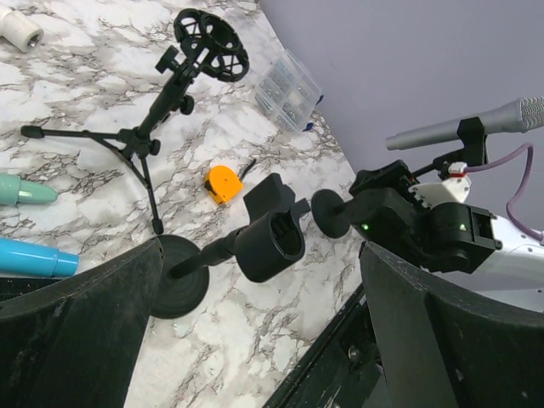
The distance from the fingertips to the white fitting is 0.449 m.
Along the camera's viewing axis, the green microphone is 0.338 m out.
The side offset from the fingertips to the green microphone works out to 0.259 m to the left.
